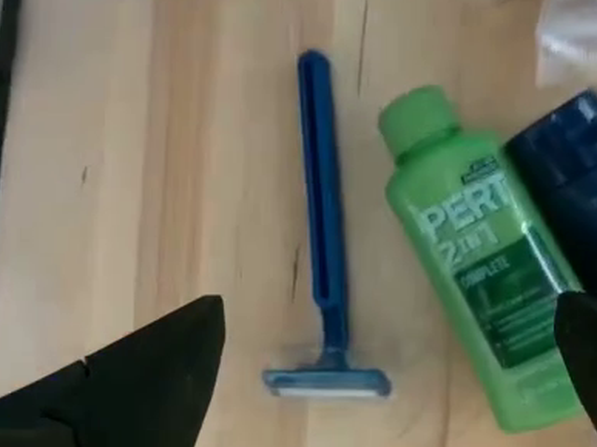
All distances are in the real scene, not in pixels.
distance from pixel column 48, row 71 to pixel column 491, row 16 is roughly 0.176m
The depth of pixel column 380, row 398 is 0.157m.
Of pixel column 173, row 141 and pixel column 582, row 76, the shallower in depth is pixel column 582, row 76.
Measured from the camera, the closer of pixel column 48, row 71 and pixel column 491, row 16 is pixel column 491, row 16.
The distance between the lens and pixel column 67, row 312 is 0.201m.
